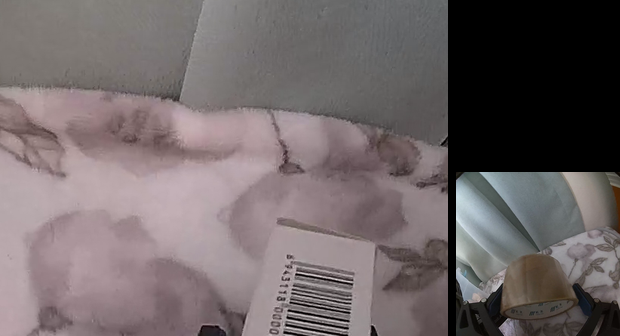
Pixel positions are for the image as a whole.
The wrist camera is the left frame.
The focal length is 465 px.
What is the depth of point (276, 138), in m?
0.174
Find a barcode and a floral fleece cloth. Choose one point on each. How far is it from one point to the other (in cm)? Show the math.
Barcode: pixel (318, 313), depth ≈ 9.3 cm
Floral fleece cloth: pixel (22, 246), depth ≈ 13.3 cm
Difference across the image ≈ 9.2 cm
Depth difference = 13.3 - 9.3 = 4.0 cm
Distance = √(difference across the image² + depth difference²) = √(9.2² + 4.0²) = 10.0 cm
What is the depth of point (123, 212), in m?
0.150
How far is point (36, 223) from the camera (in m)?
0.139
